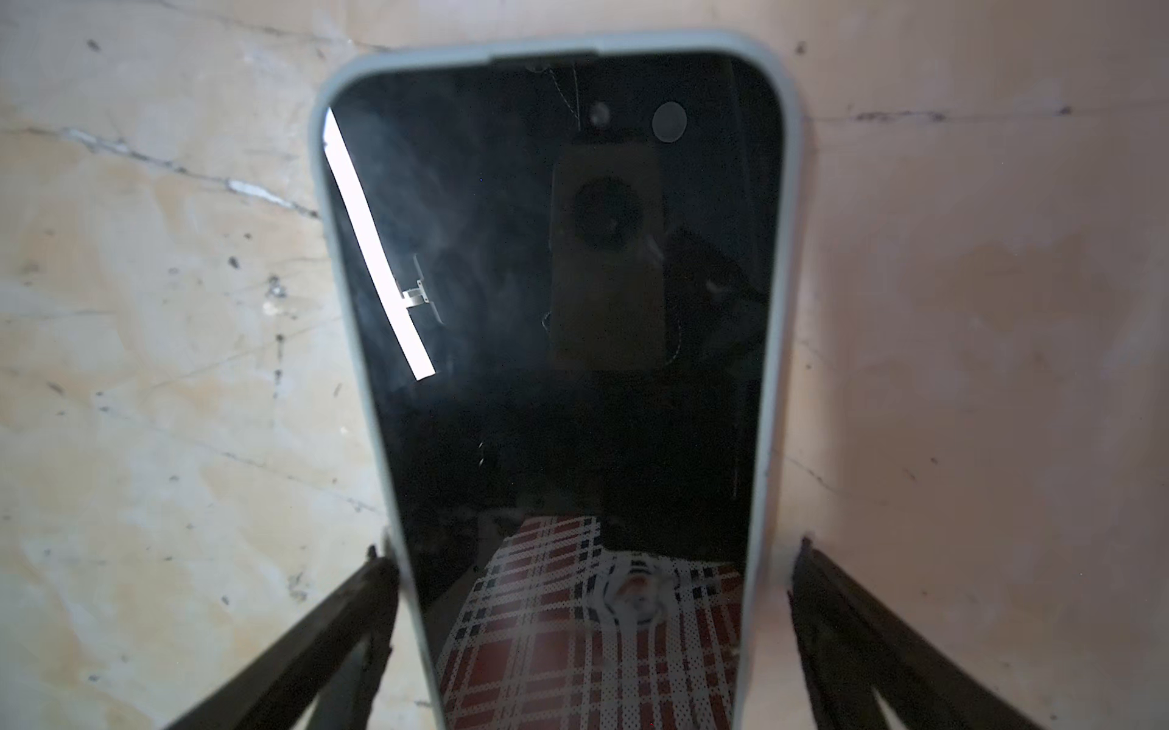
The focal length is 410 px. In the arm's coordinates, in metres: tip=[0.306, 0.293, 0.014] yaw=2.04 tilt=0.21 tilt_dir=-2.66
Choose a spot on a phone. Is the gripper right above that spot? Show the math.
Phone: pixel (606, 485)
Going straight down, the gripper lands at: (587, 584)
Gap right in the image ≈ 0.004 m
Gap up in the image ≈ 0.025 m
Image right, in the arm's axes = (cos(yaw), sin(yaw)) = (cos(2.04), sin(2.04)) = (-0.452, 0.892)
Image up, in the arm's axes = (-sin(yaw), cos(yaw)) = (-0.892, -0.452)
Move = gap right · image right + gap up · image up = 0.004 · (-0.452, 0.892) + 0.025 · (-0.892, -0.452) = (-0.024, -0.008) m
New position = tip + move = (0.306, 0.293) + (-0.024, -0.008) = (0.282, 0.285) m
Length of the move = √((-0.024)² + (-0.008)²) = 0.025 m
Lined up (within 0.02 m)? 0.025 ≥ 0.02, so no
